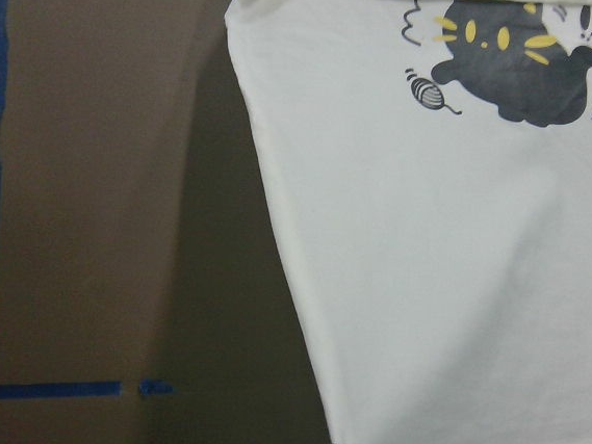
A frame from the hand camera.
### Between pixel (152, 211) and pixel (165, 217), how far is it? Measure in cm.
They're about 1.1 centimeters apart.

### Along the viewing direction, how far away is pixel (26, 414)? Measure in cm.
Estimated at 33.4 centimeters.

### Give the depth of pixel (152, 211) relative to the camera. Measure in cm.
36.8 centimeters, roughly.

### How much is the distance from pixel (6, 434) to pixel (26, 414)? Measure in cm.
roughly 1.8 centimeters

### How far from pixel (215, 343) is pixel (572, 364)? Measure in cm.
Roughly 25.6 centimeters in a straight line.

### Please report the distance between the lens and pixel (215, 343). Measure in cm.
Pixel (215, 343) sits about 36.1 centimeters away.

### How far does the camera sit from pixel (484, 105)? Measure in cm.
Roughly 37.5 centimeters from the viewpoint.

